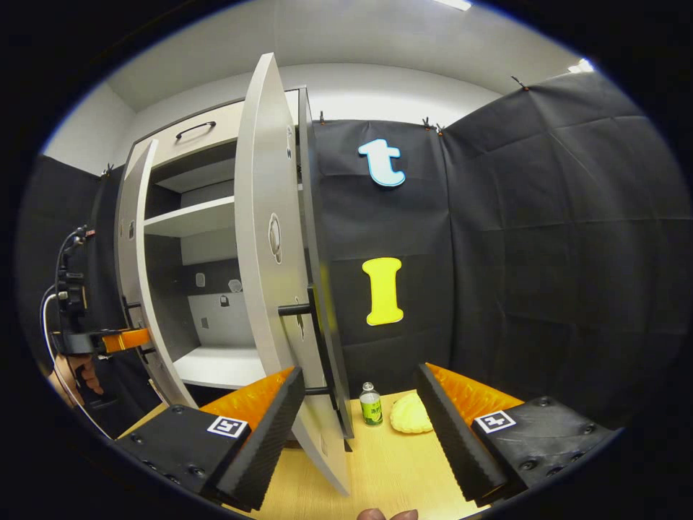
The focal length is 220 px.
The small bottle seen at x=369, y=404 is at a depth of 49.5 cm.
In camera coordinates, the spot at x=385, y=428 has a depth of 48.0 cm.
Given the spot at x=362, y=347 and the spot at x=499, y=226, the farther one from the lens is the spot at x=362, y=347.
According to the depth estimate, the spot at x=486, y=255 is 69.0 cm from the camera.
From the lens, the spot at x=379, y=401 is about 51.1 cm away.
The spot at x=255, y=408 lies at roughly 7.5 cm from the camera.
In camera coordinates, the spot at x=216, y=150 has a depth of 28.9 cm.
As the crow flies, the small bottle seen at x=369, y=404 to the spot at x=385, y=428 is 15.1 cm.
